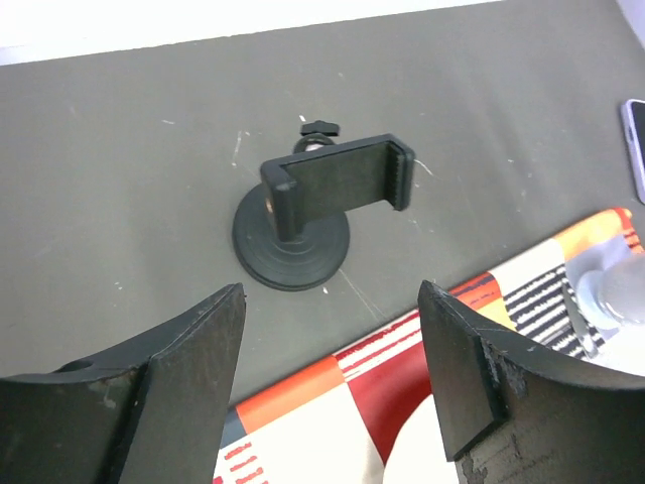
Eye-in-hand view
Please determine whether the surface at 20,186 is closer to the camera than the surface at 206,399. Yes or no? No.
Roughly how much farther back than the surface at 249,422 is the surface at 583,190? About 15.8cm.
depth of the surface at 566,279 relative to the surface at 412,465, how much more About 11.3cm.
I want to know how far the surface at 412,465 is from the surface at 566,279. About 26.6cm.
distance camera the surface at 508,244 About 43.3cm.
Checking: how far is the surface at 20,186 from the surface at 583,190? About 59.9cm.
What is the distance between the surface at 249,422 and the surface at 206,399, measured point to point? About 24.1cm.
